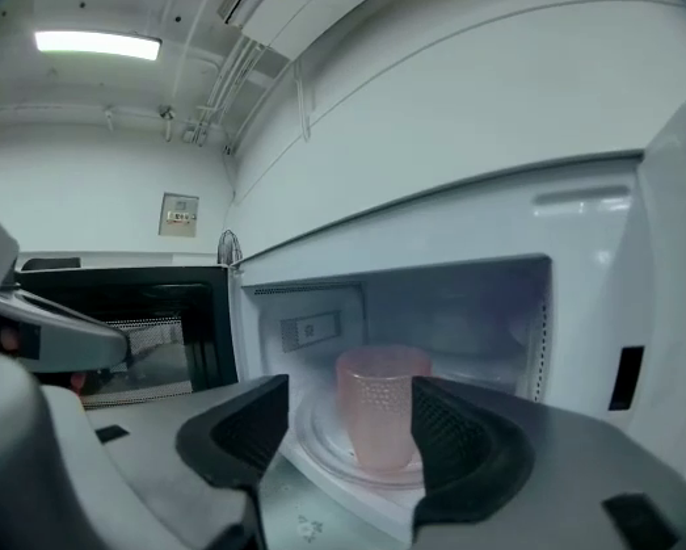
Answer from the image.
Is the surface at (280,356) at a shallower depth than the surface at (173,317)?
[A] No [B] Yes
[A] No
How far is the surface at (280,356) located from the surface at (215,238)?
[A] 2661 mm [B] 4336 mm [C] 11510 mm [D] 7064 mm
[A] 2661 mm
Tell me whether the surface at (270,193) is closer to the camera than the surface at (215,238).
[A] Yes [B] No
[A] Yes
